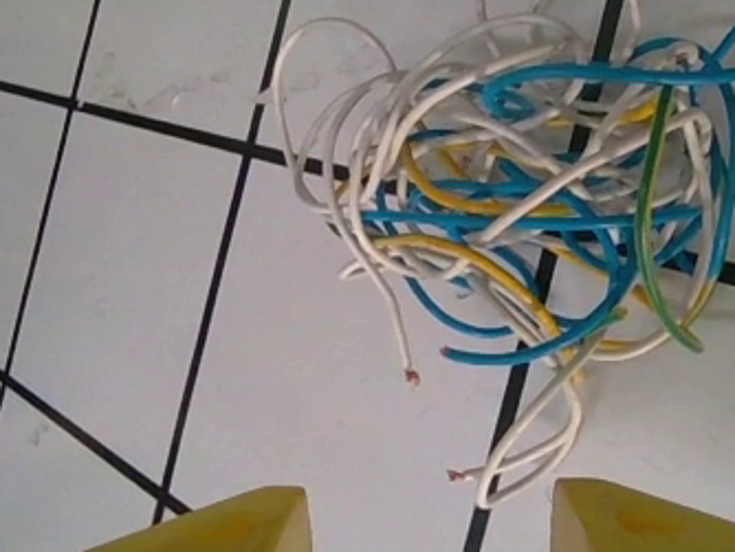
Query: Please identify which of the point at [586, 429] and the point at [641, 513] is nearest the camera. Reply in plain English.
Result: Between the point at [586, 429] and the point at [641, 513], the one more in the foreground is the point at [641, 513].
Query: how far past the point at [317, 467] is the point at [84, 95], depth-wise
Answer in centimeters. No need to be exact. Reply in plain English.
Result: Along the optical axis, the point at [84, 95] is offset behind the point at [317, 467] by 9 cm.
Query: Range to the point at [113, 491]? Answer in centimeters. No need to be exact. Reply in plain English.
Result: From the look of it, the point at [113, 491] is 27 cm from the camera.
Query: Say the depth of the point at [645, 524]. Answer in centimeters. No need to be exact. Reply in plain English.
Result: The depth at the point at [645, 524] is 8 cm.
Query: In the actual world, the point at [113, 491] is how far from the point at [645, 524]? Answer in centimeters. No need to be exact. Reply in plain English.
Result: Between the point at [113, 491] and the point at [645, 524], the distance is 21 cm.
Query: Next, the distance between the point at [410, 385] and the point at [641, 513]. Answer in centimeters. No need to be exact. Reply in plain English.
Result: The distance of the point at [410, 385] from the point at [641, 513] is about 12 cm.
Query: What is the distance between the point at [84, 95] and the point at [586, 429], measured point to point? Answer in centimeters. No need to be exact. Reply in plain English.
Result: The point at [84, 95] and the point at [586, 429] are 21 cm apart.
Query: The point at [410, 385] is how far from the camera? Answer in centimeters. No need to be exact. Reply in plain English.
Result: The point at [410, 385] sits 19 cm from the camera.
